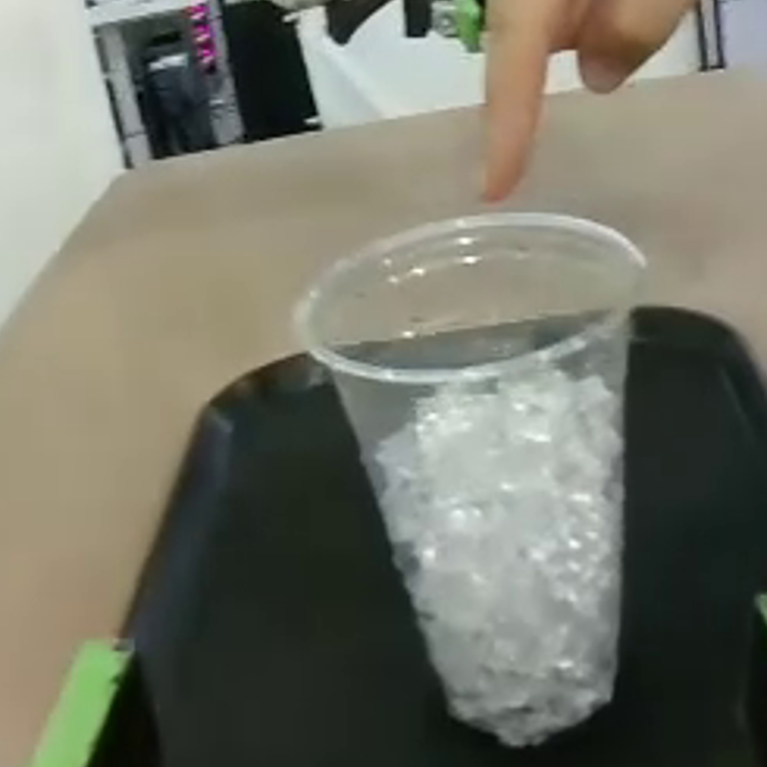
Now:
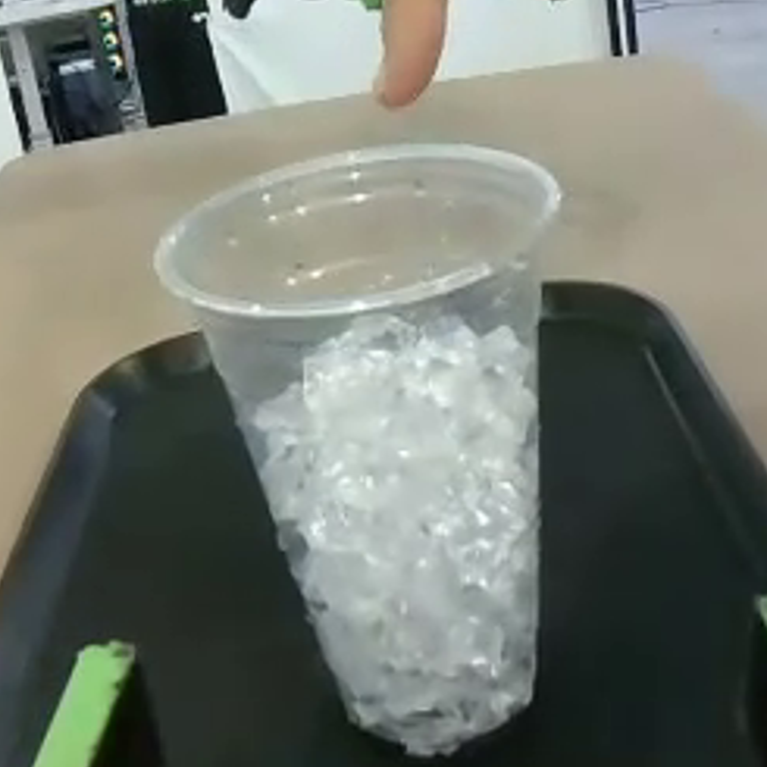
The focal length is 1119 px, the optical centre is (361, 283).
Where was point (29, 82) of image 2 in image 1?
[123, 80]
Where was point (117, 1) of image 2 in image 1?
[208, 0]
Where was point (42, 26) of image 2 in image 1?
[135, 25]
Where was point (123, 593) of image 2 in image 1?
[245, 597]
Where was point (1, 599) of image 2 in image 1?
[135, 603]
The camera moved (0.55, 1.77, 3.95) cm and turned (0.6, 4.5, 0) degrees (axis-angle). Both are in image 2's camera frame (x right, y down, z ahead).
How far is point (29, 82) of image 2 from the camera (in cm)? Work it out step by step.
Same point in image 1: (123, 80)
Lens distortion: too large to triangulate
Estimated depth ≈ 272.2 cm
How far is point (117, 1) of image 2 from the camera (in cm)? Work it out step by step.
Same point in image 1: (208, 0)
Lens distortion: too large to triangulate
Estimated depth ≈ 256.1 cm
